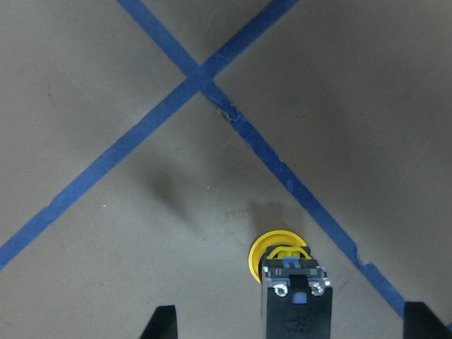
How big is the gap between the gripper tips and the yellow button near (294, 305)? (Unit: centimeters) The yellow button near (294, 305) is 0.5 centimeters away.
